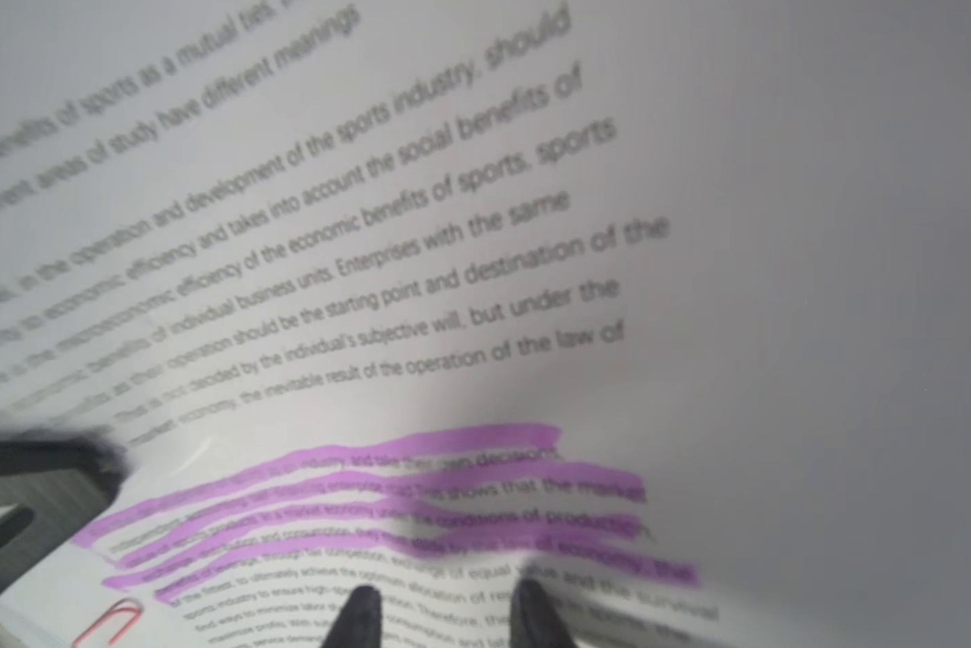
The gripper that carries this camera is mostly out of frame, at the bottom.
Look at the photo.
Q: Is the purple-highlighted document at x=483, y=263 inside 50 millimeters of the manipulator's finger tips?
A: nope
